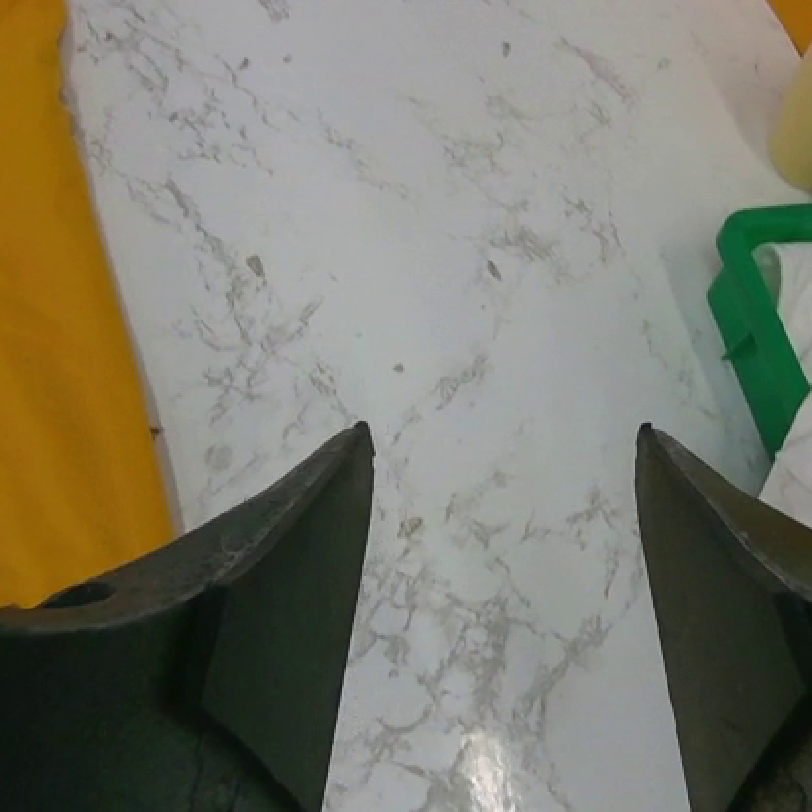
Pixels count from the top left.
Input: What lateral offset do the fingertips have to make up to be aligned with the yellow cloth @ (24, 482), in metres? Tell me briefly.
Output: 0.211 m left to line up with the yellow cloth @ (24, 482).
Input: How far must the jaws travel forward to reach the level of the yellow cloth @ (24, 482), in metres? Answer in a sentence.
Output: It's 0.090 m.
